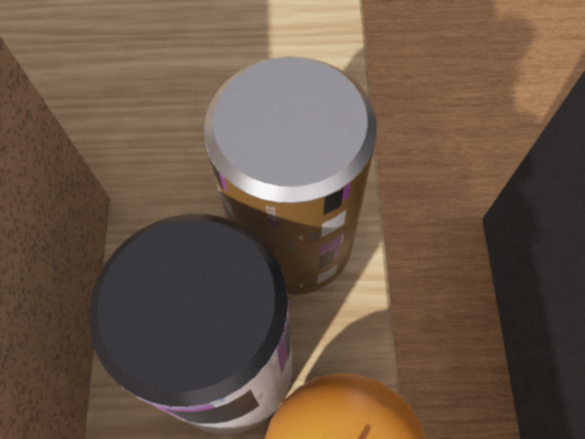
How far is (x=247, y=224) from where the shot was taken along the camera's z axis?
0.782 ft

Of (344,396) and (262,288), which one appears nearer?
(262,288)

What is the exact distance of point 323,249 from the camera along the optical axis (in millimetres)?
257

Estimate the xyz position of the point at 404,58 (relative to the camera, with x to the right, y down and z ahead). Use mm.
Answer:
(254, -364, 1308)

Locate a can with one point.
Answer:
[196, 322]

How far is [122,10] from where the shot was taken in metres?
0.40

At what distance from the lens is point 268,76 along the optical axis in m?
0.23

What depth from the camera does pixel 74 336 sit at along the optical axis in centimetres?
27.7

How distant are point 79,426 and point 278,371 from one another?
0.404 feet

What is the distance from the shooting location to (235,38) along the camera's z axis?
0.39 meters

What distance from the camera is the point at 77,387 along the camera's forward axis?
27.8 cm

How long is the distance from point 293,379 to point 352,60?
20.9 centimetres

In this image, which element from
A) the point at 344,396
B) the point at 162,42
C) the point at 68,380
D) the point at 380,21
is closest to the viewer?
the point at 344,396

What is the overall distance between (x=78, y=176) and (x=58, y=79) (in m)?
0.12

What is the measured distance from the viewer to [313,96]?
0.22 meters

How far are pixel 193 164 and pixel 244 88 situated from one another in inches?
5.30

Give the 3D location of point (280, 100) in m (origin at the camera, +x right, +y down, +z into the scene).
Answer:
(-0.005, -0.046, 0.220)

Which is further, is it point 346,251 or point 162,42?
point 162,42
